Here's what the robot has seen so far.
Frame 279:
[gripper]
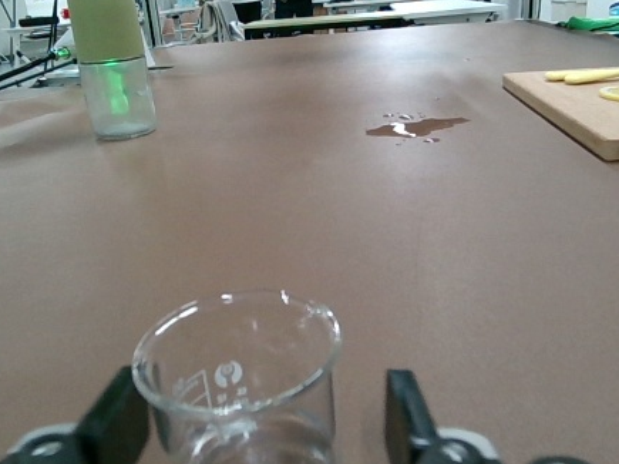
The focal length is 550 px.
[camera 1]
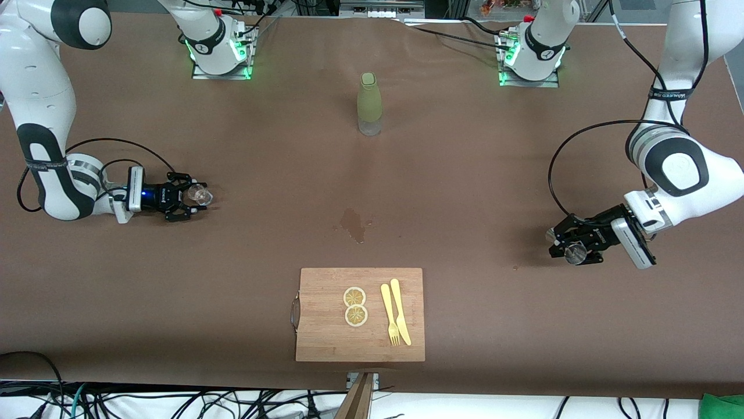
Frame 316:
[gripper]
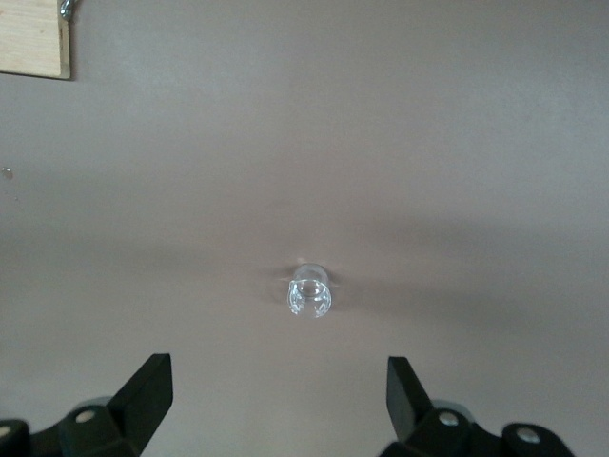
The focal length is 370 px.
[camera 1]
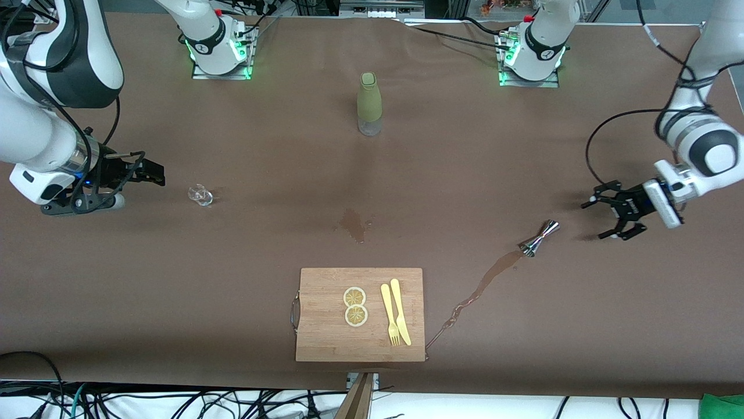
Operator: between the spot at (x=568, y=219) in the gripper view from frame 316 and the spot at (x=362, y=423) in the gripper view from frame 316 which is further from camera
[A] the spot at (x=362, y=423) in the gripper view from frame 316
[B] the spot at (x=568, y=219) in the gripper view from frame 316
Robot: [A] the spot at (x=362, y=423) in the gripper view from frame 316
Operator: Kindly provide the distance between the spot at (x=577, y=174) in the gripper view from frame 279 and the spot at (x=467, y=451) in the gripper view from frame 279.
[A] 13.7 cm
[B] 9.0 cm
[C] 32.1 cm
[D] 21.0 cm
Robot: [C] 32.1 cm
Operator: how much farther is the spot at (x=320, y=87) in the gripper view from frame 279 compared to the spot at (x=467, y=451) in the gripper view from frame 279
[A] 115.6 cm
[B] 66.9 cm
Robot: [B] 66.9 cm
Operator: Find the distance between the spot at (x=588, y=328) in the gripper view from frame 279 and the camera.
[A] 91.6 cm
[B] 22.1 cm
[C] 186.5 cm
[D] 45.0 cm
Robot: [B] 22.1 cm
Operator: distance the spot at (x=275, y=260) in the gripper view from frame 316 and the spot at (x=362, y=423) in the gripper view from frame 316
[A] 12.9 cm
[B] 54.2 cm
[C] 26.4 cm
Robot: [C] 26.4 cm
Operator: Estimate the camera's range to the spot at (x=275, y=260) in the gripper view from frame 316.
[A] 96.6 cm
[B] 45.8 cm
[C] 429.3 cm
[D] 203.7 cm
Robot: [B] 45.8 cm
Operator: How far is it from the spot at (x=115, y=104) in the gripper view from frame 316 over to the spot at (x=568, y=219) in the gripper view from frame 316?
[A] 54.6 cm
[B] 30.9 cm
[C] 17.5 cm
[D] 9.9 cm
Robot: [A] 54.6 cm
